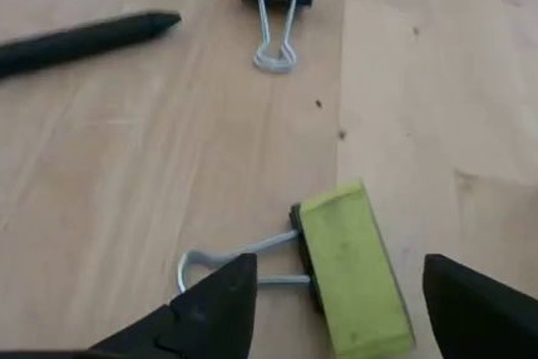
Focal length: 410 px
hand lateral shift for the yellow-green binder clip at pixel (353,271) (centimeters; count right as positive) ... 0.3
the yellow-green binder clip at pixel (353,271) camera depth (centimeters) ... 10.6
